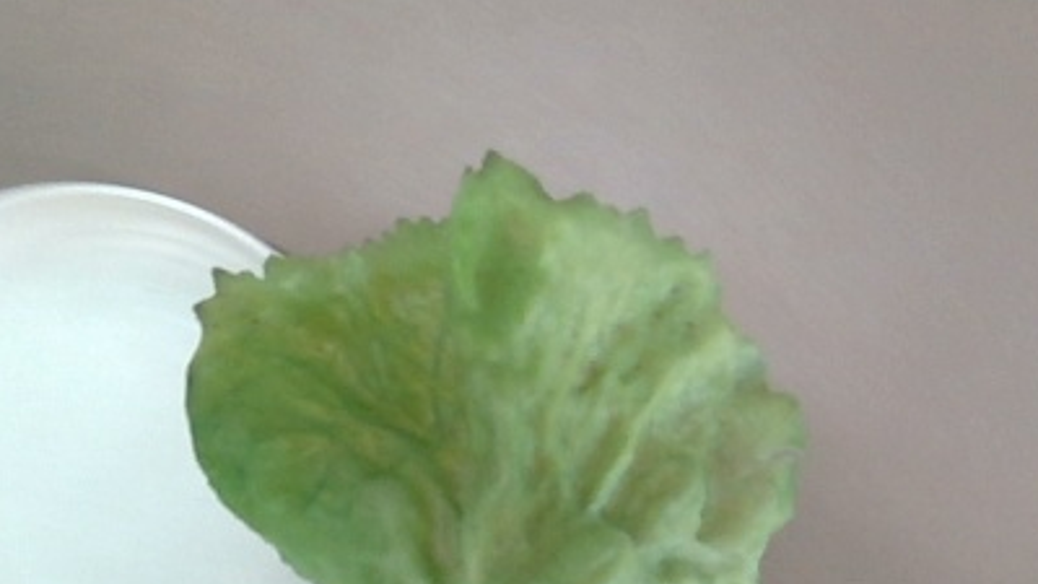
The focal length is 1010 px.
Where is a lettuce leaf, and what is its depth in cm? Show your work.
Location: (496, 421)
Edges: (317, 582), (721, 314)
Size in pixels = √((721 − 317)² + (582 − 314)²) = 485 px
True size ≈ 7.4 cm
Distance from the camera = focal length × true size / size in pixels = 1010 × 7.4 / 485 = 15.4 cm
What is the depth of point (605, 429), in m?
0.15
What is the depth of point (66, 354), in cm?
34.3
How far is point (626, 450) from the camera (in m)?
0.15
